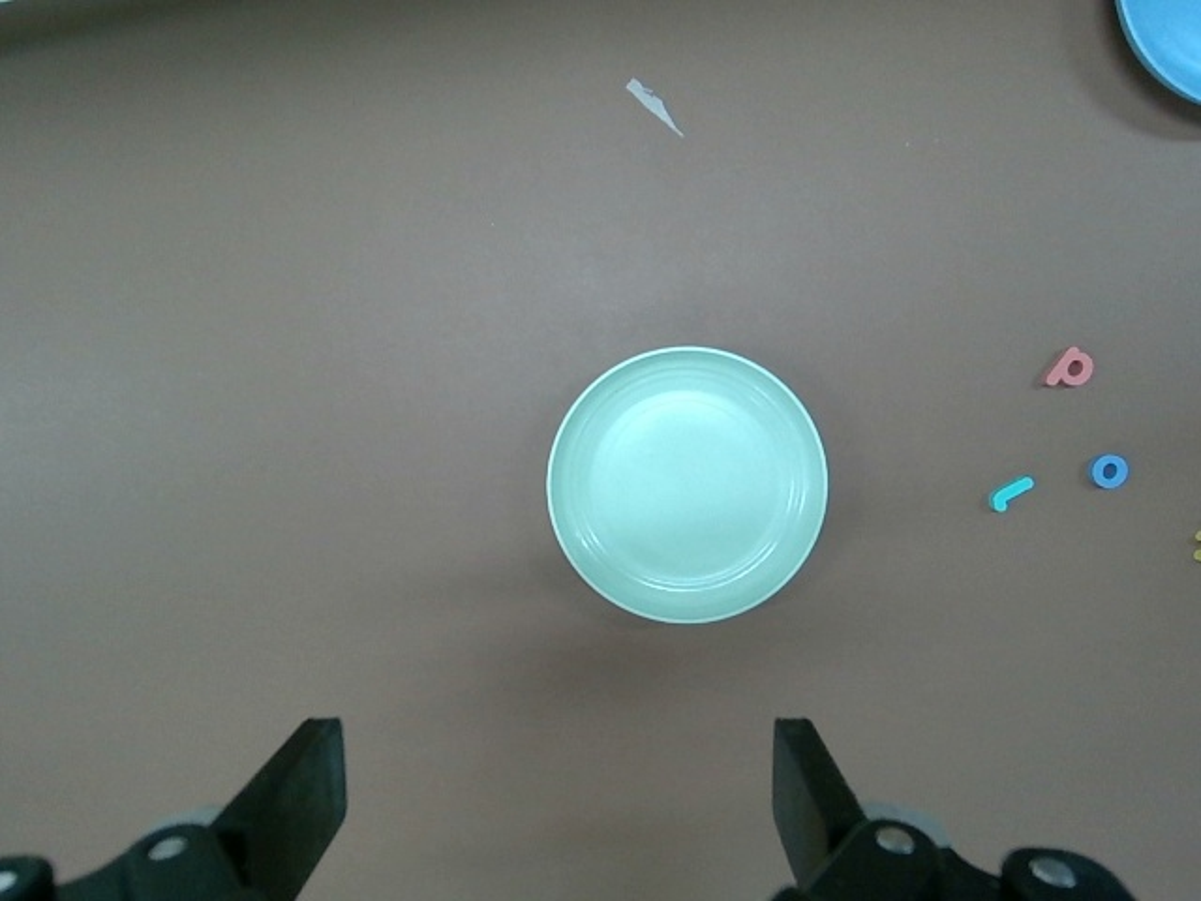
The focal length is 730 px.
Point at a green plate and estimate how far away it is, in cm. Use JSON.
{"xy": [685, 473], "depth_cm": 53.2}
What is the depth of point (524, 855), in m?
0.570
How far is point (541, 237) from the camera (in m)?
0.527
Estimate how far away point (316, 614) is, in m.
0.558
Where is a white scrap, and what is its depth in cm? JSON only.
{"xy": [635, 85], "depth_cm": 51.5}
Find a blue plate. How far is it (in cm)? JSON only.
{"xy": [1166, 57], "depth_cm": 48.3}
